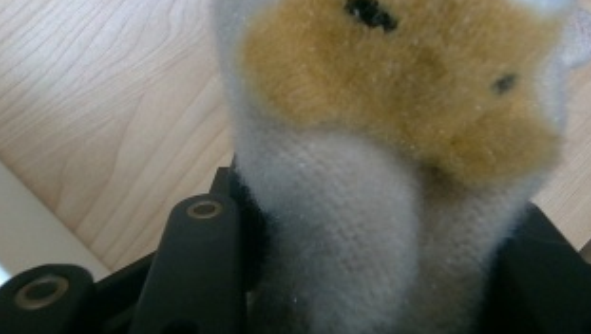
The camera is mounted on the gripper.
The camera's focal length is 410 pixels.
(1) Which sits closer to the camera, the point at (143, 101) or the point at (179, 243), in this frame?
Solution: point at (179, 243)
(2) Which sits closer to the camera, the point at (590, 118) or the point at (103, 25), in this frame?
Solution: point at (103, 25)
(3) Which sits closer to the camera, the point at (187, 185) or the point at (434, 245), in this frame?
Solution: point at (434, 245)
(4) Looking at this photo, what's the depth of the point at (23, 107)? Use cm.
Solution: 21
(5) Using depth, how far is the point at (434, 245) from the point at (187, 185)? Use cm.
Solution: 18
